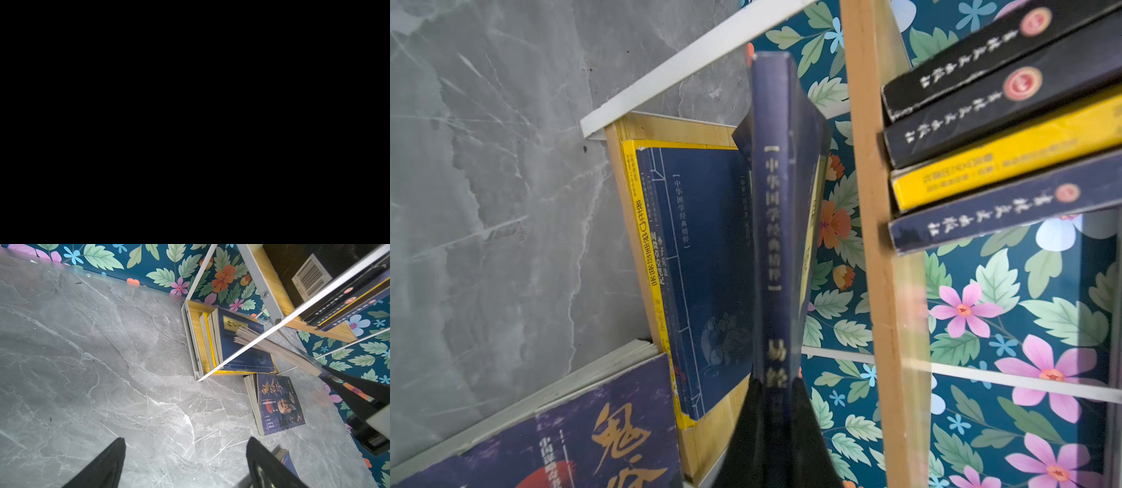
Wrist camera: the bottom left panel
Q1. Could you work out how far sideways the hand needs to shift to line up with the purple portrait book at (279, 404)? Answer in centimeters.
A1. right by 27.5 cm

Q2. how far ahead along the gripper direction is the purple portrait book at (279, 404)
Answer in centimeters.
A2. approximately 24.7 cm

